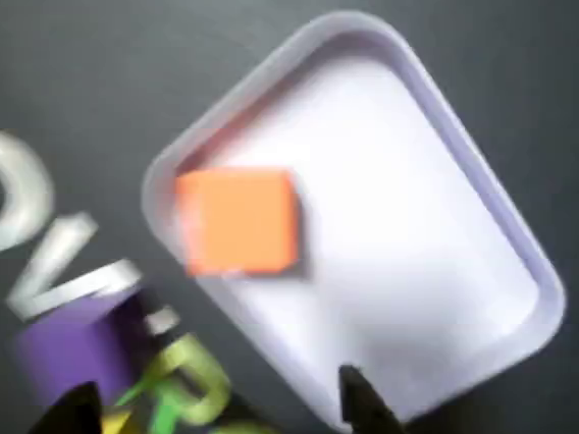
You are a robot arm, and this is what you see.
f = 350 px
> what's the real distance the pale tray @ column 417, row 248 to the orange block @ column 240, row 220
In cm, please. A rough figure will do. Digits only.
6
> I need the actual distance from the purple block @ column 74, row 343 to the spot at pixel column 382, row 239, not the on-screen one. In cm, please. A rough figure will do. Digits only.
9
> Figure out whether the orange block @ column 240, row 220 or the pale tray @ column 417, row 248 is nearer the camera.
orange block
